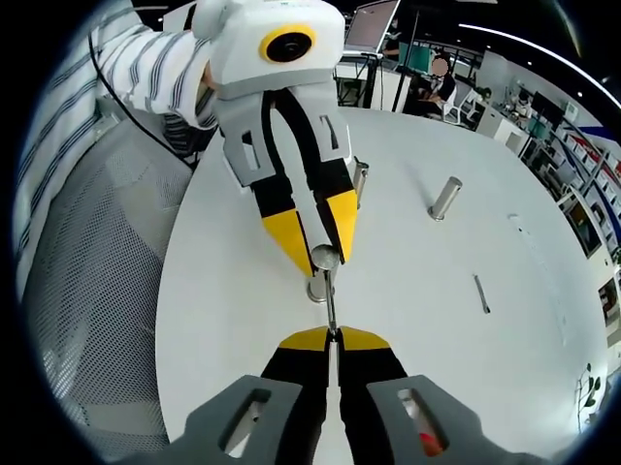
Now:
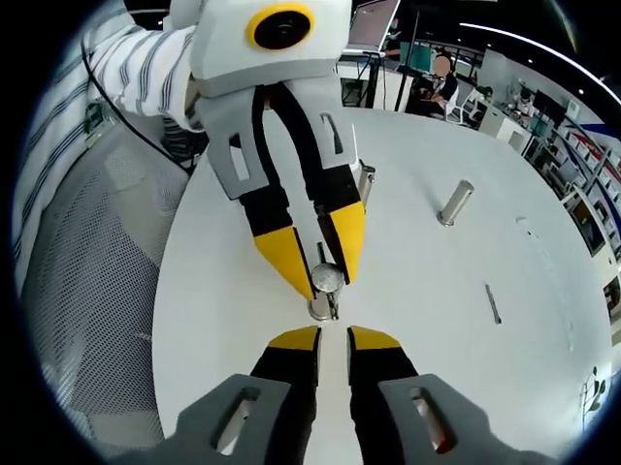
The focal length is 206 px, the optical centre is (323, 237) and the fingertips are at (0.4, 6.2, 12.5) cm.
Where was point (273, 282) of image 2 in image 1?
[275, 264]
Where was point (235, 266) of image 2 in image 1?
[240, 251]
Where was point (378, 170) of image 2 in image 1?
[371, 166]
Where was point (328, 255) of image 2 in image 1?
[325, 237]
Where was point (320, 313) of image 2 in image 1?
[318, 296]
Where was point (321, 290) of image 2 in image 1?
[319, 268]
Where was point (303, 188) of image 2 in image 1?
[304, 179]
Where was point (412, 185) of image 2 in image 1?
[407, 181]
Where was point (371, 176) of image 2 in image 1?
[364, 172]
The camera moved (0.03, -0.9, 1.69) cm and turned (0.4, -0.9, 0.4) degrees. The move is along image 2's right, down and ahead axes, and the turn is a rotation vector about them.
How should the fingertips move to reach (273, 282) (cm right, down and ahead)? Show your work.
Same point in image 1: (275, 264)
Lens distortion: too large to triangulate
Estimated depth ≈ 18.3 cm
Right of the camera ≈ -4.6 cm
Down from the camera ≈ 4.2 cm
Offset = (right, down, depth) − fingertips = (-4.6, 4.2, 18.3) − (0.4, 6.2, 12.5) = (-5.0, -2.0, 5.8) cm
Would the fingertips close on that exact spot? no
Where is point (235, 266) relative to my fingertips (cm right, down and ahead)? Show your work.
Same point in image 1: (240, 251)
Lens distortion: too large to triangulate
Estimated depth ≈ 18.9 cm
Right of the camera ≈ -8.7 cm
Down from the camera ≈ 2.9 cm
Offset = (right, down, depth) − fingertips = (-8.7, 2.9, 18.9) − (0.4, 6.2, 12.5) = (-9.1, -3.3, 6.4) cm
Would the fingertips close on that exact spot? no
